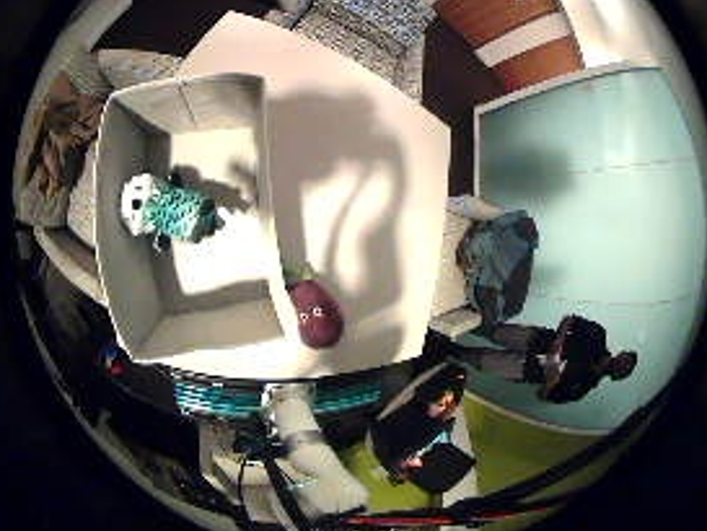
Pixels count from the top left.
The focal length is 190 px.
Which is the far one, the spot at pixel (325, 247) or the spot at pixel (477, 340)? the spot at pixel (477, 340)
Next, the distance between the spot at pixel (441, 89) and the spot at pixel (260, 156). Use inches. 105.5in
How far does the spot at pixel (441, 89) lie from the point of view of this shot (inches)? 61.8in
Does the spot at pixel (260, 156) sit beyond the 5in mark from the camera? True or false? true
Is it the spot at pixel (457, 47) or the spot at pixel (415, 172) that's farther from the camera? the spot at pixel (457, 47)
